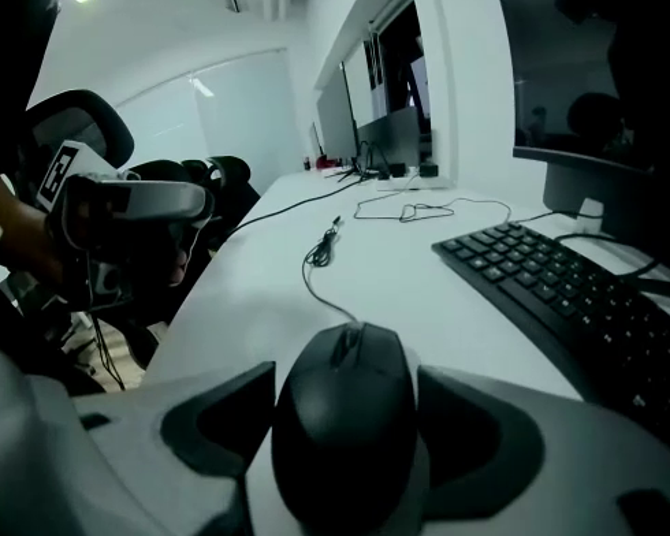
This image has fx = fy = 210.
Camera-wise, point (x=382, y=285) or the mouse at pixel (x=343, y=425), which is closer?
the mouse at pixel (x=343, y=425)
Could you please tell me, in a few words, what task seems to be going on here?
Gripping a computer mouse
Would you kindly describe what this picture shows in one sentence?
A gripper's dark fingers are on either side of a black wired mouse on a white desk, with a black keyboard and a monitor to the right and a person's arm holding a device at the left.
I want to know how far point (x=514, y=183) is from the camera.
approx. 38.7 cm
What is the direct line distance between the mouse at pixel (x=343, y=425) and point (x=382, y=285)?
approx. 13.7 cm
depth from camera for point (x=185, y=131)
approx. 198.8 cm
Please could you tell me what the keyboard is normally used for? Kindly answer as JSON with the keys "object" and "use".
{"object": "keyboard", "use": "typing text and commands into a computer"}
